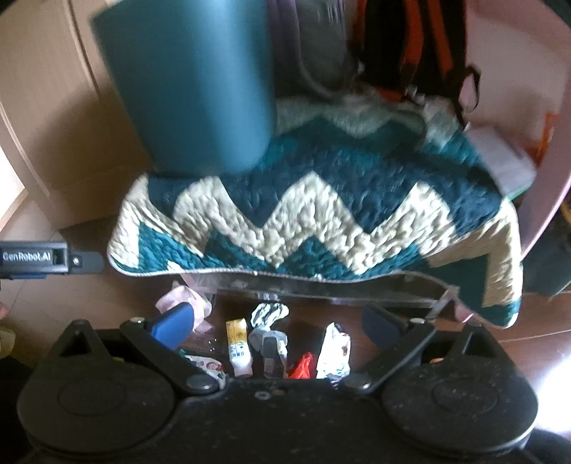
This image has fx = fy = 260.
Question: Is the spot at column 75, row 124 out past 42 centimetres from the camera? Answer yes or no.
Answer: yes

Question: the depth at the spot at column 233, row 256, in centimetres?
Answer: 43.5 centimetres

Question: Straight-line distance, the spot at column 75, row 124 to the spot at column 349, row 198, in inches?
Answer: 37.5 inches

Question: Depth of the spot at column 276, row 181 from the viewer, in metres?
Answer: 0.350 metres

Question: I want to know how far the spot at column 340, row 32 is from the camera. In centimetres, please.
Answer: 40.5 centimetres

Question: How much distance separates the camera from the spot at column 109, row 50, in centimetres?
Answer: 21.0 centimetres

